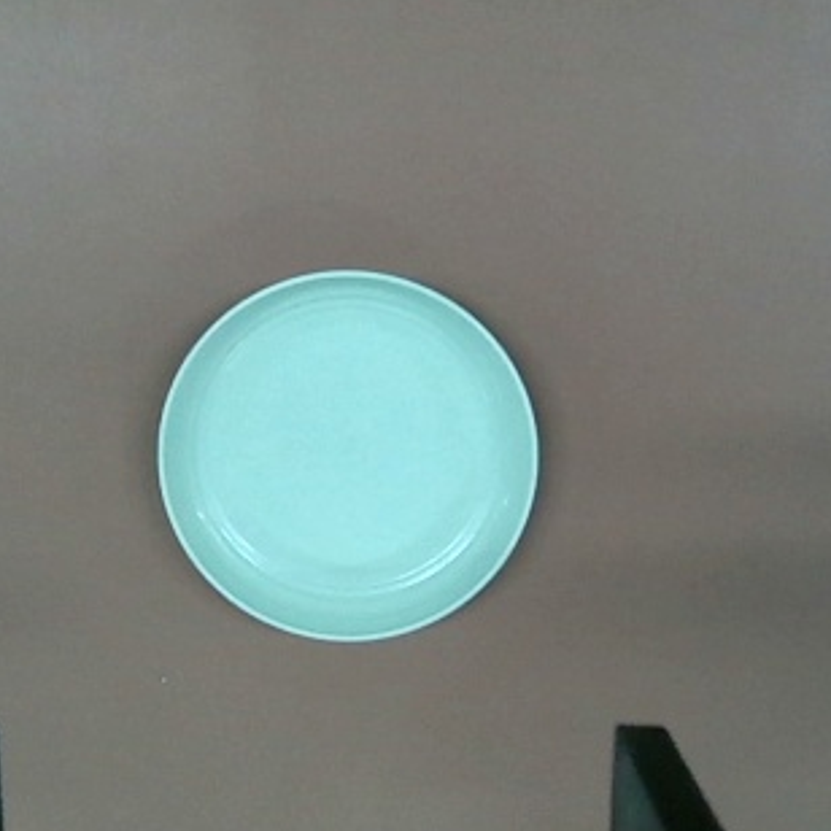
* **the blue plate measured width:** 19.8 cm
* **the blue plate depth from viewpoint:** 56.4 cm
